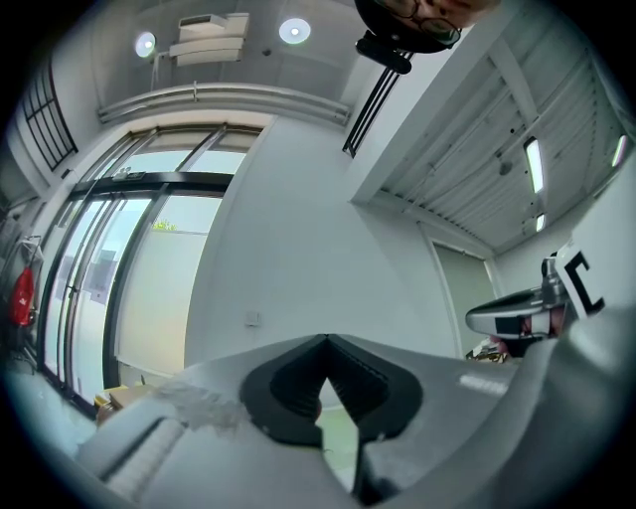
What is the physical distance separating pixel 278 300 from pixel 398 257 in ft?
3.856

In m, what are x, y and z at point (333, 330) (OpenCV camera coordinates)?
(0.074, 0.451, 0.896)

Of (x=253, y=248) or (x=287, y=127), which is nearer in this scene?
(x=253, y=248)

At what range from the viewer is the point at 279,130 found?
73.37 inches

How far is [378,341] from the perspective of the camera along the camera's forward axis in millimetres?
947

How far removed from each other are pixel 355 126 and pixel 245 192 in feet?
6.303

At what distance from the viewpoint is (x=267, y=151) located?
150.8 centimetres

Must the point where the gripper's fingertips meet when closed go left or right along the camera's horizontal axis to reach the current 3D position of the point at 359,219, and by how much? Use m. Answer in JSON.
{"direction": "right", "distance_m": 0.364}

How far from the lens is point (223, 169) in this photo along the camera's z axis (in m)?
1.623

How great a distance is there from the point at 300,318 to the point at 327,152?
2.187 metres

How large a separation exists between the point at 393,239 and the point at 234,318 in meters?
1.548

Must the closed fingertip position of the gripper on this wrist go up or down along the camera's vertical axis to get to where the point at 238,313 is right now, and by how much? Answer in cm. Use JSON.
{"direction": "down", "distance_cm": 25.7}

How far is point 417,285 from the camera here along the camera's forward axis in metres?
1.313

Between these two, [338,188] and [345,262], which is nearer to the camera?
[345,262]

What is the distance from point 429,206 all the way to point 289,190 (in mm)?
1955

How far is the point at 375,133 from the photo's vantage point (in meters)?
1.094

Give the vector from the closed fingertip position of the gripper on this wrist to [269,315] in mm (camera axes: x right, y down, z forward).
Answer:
(-312, 276, 711)

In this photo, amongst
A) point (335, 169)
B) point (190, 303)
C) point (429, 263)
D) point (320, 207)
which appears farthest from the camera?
point (335, 169)

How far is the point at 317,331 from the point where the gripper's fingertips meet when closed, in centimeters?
84.9

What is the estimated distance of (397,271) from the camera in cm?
129.8

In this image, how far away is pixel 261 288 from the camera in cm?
87.2

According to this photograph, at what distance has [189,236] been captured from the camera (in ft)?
3.732

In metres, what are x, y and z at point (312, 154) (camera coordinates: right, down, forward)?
(-0.122, -1.397, 1.751)

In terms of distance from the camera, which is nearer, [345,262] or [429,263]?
[345,262]

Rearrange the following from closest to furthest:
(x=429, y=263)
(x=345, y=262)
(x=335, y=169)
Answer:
(x=345, y=262)
(x=429, y=263)
(x=335, y=169)

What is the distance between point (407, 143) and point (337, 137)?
79.07 inches

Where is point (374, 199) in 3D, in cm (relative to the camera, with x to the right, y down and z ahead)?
(57.9, -66.6, 153.9)
